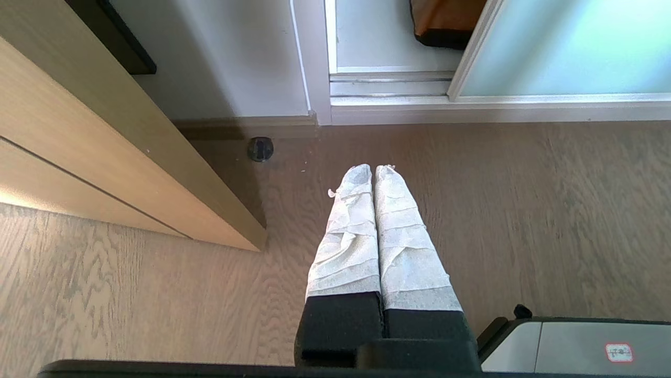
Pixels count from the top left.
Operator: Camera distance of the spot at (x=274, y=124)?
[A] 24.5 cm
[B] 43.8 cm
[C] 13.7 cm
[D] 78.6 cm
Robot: D
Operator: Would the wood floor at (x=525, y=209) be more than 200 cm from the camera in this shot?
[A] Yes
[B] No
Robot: B
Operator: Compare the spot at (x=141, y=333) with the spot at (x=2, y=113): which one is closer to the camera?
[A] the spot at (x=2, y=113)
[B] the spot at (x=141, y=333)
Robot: A
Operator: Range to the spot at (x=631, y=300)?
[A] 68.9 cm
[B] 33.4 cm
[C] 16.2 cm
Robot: A
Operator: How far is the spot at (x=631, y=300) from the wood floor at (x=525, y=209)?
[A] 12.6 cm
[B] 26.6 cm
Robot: B
